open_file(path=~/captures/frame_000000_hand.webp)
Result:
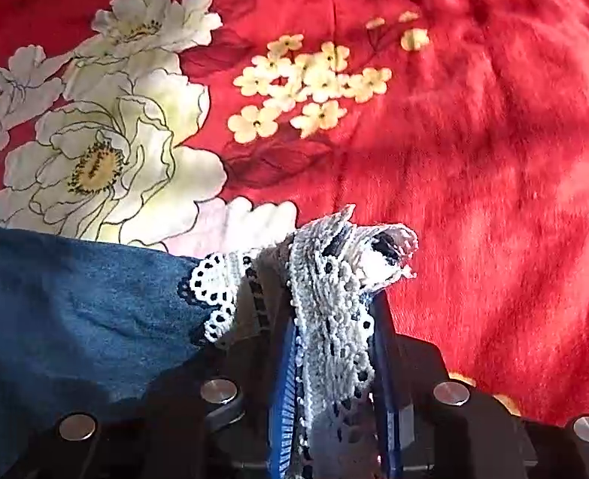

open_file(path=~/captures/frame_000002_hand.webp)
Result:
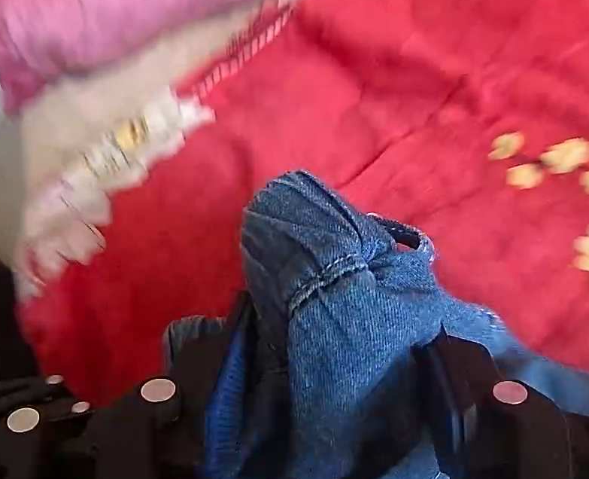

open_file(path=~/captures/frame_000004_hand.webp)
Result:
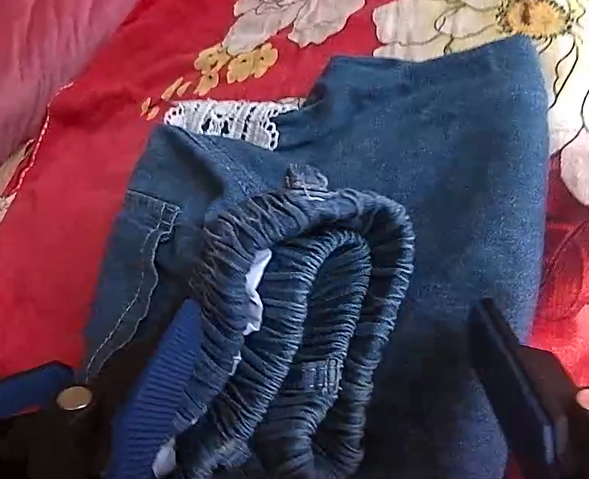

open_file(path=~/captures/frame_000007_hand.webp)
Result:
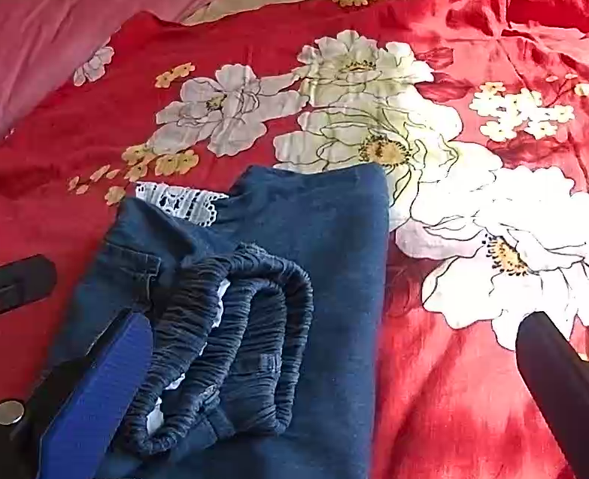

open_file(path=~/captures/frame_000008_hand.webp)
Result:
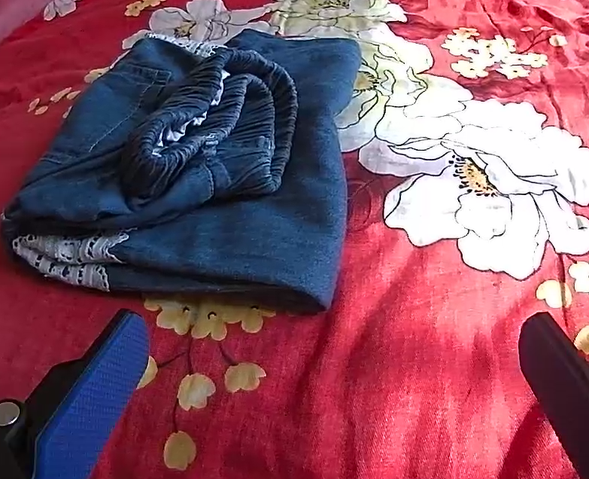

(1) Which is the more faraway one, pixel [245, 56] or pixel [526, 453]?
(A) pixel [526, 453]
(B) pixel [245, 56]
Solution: B
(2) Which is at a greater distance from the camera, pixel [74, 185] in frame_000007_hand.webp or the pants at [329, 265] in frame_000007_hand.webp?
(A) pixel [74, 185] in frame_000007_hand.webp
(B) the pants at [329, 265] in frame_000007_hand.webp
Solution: A
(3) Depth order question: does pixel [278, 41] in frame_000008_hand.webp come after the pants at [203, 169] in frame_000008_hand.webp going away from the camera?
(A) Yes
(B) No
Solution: A
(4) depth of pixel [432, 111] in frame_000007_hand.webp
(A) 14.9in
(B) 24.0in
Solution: A
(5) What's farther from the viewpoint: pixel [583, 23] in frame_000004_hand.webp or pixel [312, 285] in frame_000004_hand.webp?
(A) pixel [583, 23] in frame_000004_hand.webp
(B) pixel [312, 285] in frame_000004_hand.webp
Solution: A
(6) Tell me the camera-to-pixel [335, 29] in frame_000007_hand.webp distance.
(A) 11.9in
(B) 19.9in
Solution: B
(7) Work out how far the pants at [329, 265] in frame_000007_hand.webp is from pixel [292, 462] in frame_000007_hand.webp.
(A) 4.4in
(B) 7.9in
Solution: A
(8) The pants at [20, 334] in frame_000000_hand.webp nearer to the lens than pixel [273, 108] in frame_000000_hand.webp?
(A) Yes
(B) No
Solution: A
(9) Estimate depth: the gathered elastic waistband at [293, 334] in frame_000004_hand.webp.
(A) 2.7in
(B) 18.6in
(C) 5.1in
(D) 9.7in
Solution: C
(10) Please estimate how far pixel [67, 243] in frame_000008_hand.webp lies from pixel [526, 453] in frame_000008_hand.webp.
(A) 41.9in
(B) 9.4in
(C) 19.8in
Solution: B
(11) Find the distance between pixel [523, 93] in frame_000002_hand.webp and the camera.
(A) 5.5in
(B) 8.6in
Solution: B
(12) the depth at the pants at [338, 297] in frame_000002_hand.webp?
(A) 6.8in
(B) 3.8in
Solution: B
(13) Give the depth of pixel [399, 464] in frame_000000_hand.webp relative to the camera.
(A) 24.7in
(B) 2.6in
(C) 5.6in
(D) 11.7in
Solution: B
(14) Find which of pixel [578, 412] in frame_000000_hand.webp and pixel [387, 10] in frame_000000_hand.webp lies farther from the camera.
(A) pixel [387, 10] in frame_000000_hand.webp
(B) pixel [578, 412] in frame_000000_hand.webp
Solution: A
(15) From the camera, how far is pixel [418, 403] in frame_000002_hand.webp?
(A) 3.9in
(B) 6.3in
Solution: A
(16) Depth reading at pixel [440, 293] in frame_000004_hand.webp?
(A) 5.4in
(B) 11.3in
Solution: A
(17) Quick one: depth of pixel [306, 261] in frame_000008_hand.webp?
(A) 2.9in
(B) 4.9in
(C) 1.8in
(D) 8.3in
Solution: D
